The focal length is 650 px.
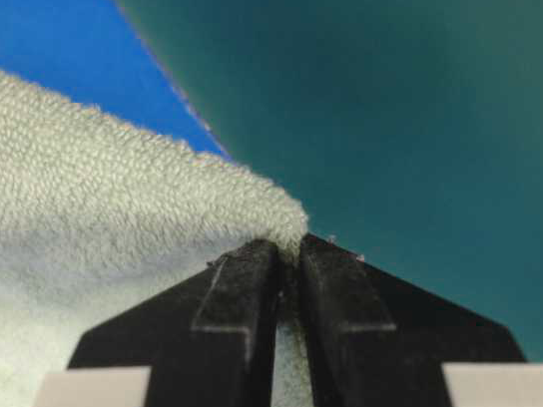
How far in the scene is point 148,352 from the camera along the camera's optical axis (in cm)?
8.7

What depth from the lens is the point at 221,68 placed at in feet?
1.267

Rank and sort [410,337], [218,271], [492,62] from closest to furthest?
[410,337] → [218,271] → [492,62]

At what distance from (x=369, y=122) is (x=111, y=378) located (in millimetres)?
267

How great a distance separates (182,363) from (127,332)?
10 millimetres

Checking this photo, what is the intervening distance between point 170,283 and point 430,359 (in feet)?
0.156

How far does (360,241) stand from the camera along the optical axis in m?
0.373

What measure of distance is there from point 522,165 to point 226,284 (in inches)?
8.30

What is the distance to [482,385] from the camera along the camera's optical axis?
0.078 m

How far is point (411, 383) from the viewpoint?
3.19 inches

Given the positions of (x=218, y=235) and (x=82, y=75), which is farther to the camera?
(x=82, y=75)

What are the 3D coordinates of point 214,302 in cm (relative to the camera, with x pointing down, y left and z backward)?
(1.6, 0.9, -10.5)

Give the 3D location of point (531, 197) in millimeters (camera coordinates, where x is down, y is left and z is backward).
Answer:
(-3, -117, -290)

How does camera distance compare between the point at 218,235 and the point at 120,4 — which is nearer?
the point at 218,235

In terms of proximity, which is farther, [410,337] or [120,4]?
[120,4]

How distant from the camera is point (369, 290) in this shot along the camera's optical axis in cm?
10.9

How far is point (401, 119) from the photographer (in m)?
0.316

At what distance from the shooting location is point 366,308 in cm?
10.1

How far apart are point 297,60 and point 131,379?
0.283 m

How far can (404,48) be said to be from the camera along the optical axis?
299 millimetres

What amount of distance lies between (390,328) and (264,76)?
288mm

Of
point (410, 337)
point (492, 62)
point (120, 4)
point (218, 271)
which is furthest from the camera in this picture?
point (120, 4)

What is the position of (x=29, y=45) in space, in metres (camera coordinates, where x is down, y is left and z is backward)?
(-0.106, 0.162, -0.439)
